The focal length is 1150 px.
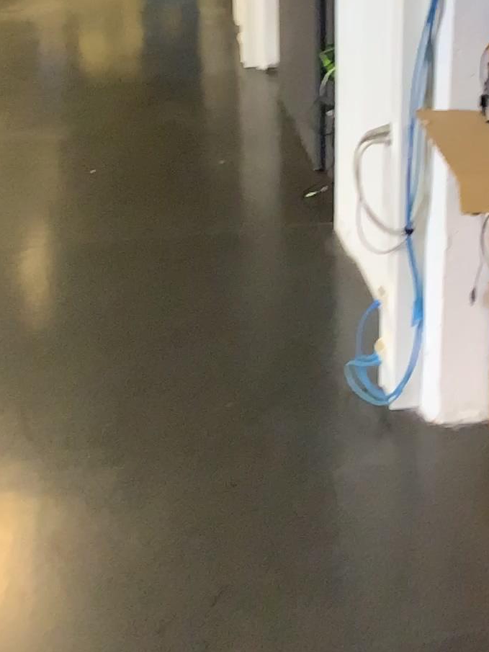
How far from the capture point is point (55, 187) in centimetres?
424

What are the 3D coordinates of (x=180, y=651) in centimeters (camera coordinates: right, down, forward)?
(-11, 58, 217)

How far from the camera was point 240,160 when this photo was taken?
446 cm

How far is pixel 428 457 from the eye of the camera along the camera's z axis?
268 cm

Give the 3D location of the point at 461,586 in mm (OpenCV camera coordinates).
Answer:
(419, 499, 2283)

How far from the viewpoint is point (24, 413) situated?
9.49 feet

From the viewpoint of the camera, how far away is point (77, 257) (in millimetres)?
3700

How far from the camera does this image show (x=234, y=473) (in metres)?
2.65

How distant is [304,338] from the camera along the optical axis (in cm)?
317

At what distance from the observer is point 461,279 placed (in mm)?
2615

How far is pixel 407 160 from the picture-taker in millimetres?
2543
